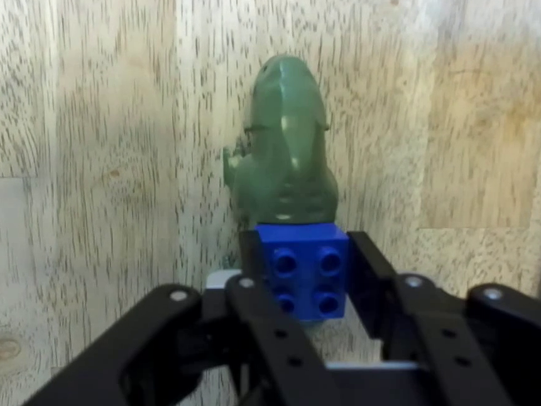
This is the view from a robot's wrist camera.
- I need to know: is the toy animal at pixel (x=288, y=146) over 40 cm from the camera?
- no
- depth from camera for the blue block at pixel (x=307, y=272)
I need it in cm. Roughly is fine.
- 16 cm
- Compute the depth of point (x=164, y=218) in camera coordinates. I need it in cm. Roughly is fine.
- 23 cm
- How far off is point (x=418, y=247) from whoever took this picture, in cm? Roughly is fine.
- 26 cm
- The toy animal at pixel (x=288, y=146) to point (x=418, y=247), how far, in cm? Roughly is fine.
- 12 cm
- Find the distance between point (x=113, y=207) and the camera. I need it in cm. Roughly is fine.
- 22 cm
